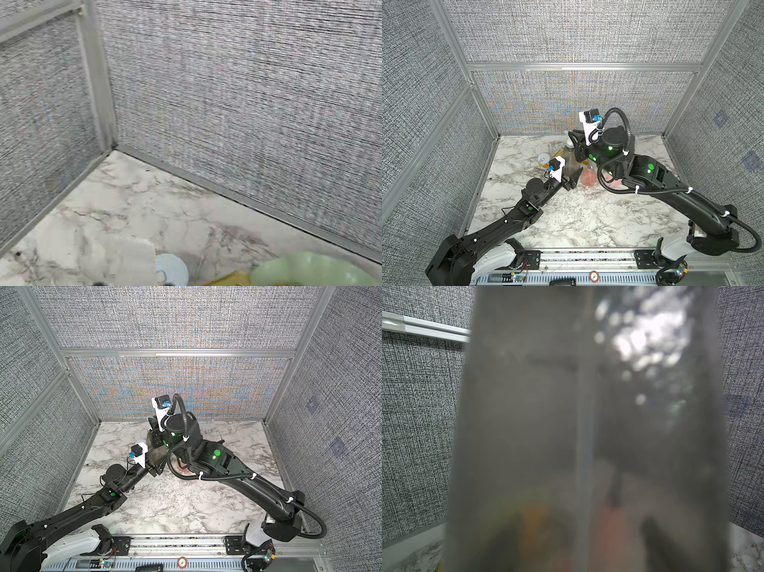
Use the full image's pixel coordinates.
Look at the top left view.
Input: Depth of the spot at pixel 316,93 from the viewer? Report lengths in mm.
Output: 583
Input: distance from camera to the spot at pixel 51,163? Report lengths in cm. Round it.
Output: 79
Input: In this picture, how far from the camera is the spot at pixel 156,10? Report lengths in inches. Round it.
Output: 25
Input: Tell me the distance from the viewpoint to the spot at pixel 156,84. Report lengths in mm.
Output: 745
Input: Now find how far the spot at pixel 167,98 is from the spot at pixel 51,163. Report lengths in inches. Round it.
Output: 13
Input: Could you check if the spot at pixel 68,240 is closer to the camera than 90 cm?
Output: yes
